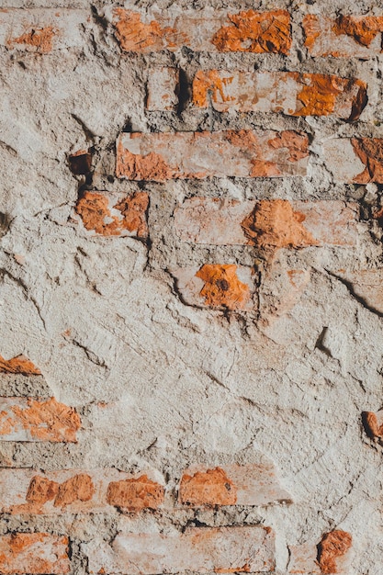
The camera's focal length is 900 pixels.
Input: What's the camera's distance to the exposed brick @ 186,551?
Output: roughly 118.9 cm
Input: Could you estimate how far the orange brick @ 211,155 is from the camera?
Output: roughly 119.3 cm
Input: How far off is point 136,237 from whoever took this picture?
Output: roughly 119.1 cm
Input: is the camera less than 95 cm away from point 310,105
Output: no
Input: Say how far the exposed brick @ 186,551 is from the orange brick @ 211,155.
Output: roughly 52.3 cm
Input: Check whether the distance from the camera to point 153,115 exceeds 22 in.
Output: yes
